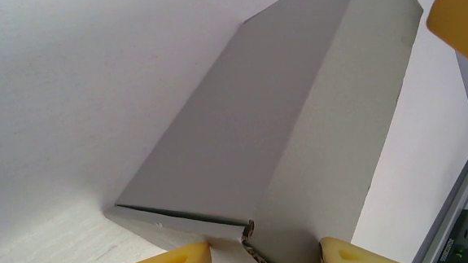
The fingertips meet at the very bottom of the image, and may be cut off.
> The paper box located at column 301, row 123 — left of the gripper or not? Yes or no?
No.
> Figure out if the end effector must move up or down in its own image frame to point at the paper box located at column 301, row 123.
up
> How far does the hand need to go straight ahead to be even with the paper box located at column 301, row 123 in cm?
2.1
